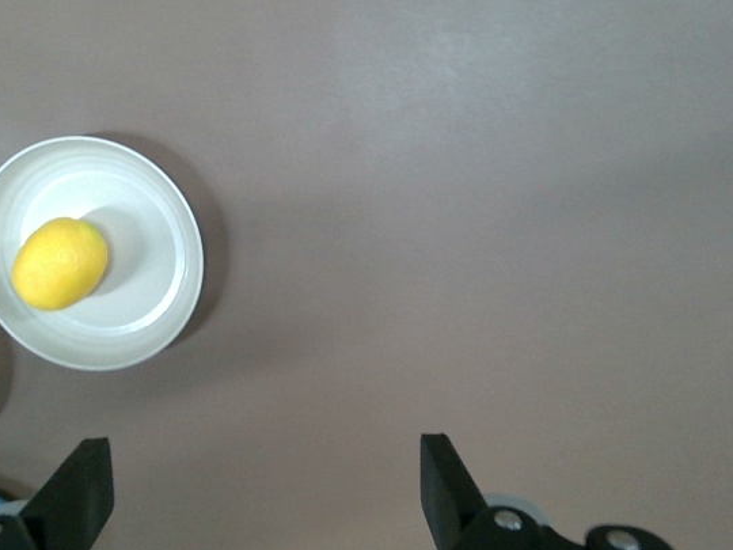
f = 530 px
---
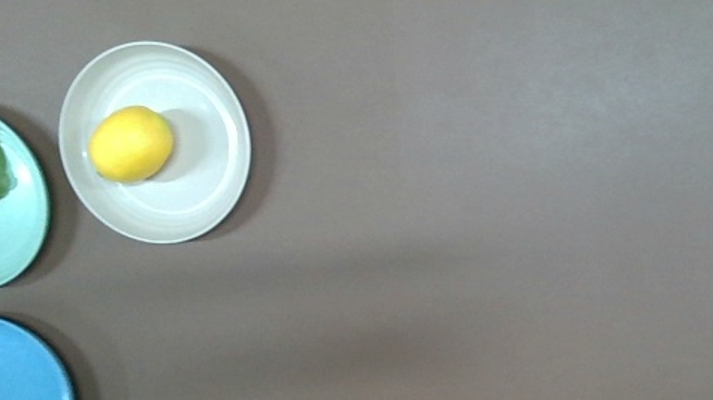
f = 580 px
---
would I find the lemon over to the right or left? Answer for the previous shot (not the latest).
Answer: left
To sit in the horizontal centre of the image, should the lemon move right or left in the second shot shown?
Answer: right
